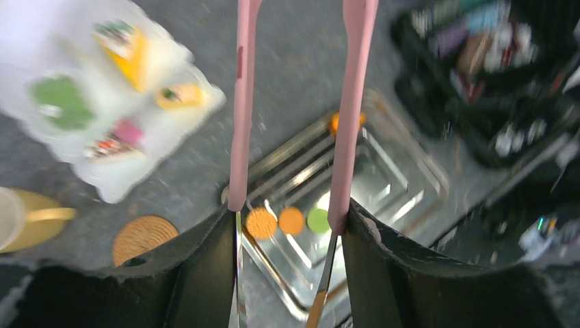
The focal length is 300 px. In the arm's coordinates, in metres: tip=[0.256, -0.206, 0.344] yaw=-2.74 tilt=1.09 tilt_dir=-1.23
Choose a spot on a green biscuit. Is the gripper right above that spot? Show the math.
Green biscuit: at (317, 220)
Spot straight below the gripper: (273, 218)
Offset right in the image: about 0.071 m
Offset up in the image: about -0.003 m
Image right, in the arm's axes = (cos(yaw), sin(yaw)) = (cos(-2.74), sin(-2.74)) = (-0.920, -0.391)
Image up, in the arm's axes = (-sin(yaw), cos(yaw)) = (0.391, -0.920)
Move = offset right * image right + offset up * image up = 0.071 * (-0.920, -0.391) + (-0.003) * (0.391, -0.920) = (-0.066, -0.025) m
Goal = tip + move = (0.256, -0.206) + (-0.066, -0.025) = (0.190, -0.231) m
Distance to move = sqrt((-0.066)^2 + (-0.025)^2) = 0.071 m
Lined up (within 0.02 m)? 0.071 >= 0.02, so no
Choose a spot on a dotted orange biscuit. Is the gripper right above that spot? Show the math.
Dotted orange biscuit: at (260, 225)
Spot straight below the gripper: (273, 218)
Offset right in the image: about -0.019 m
Offset up in the image: about -0.011 m
Image right, in the arm's axes = (cos(yaw), sin(yaw)) = (cos(-2.74), sin(-2.74)) = (-0.920, -0.391)
Image up, in the arm's axes = (-sin(yaw), cos(yaw)) = (0.391, -0.920)
Move = offset right * image right + offset up * image up = -0.019 * (-0.920, -0.391) + (-0.011) * (0.391, -0.920) = (0.013, 0.018) m
Goal = tip + move = (0.256, -0.206) + (0.013, 0.018) = (0.269, -0.188) m
Distance to move = sqrt(0.013^2 + 0.018^2) = 0.022 m
Lined up (within 0.02 m)? 0.022 >= 0.02, so no
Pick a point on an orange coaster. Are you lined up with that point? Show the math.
Orange coaster: at (150, 230)
Spot straight below the gripper: (273, 218)
Offset right in the image: about -0.188 m
Offset up in the image: about -0.017 m
Image right, in the arm's axes = (cos(yaw), sin(yaw)) = (cos(-2.74), sin(-2.74)) = (-0.920, -0.391)
Image up, in the arm's axes = (-sin(yaw), cos(yaw)) = (0.391, -0.920)
Move = offset right * image right + offset up * image up = -0.188 * (-0.920, -0.391) + (-0.017) * (0.391, -0.920) = (0.166, 0.089) m
Goal = tip + move = (0.256, -0.206) + (0.166, 0.089) = (0.422, -0.117) m
Distance to move = sqrt(0.166^2 + 0.089^2) = 0.188 m
Lined up (within 0.02 m)? 0.188 >= 0.02, so no
